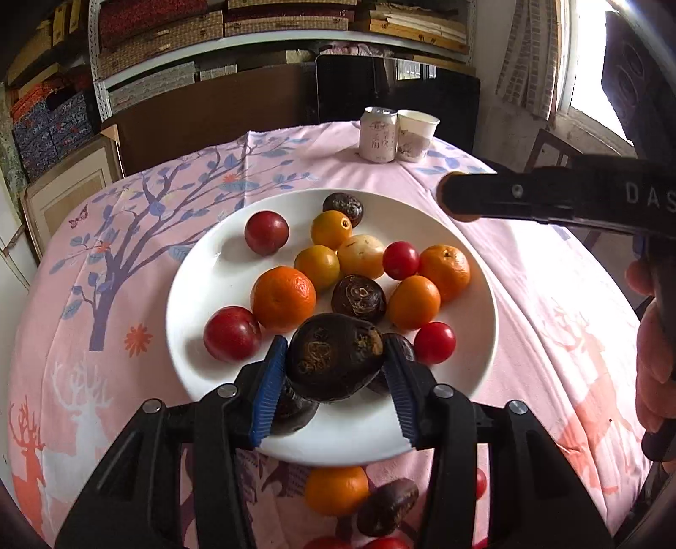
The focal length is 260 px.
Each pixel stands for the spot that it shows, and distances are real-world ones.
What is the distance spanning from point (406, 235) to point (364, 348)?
17.8 cm

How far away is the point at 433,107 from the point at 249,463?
1.46 metres

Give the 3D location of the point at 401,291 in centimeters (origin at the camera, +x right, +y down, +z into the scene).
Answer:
(4.7, 0.9, 17.8)

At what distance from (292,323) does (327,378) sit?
0.07m

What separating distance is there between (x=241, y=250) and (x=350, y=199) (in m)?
0.12

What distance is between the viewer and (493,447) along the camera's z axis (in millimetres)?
59

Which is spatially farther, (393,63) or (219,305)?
(393,63)

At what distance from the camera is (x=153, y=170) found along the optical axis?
405 mm

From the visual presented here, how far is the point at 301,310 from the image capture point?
168 millimetres

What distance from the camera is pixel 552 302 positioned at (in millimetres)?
211

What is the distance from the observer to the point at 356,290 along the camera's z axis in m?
0.19

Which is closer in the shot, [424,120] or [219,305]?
[219,305]

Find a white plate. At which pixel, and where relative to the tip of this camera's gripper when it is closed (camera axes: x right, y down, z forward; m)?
(203,270), offset (-0.112, -0.041, 0.073)

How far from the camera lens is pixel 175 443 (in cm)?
6.0

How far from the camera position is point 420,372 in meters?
0.09

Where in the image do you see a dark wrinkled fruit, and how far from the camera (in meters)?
[334, 357], 0.103 meters

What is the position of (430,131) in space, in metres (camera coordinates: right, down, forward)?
(0.160, -0.245, 0.363)

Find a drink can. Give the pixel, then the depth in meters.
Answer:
(378,134), 0.366 meters

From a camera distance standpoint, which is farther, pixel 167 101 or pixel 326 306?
pixel 167 101

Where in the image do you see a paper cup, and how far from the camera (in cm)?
(416, 129), 36.1 cm

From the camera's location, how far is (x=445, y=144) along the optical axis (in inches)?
18.85
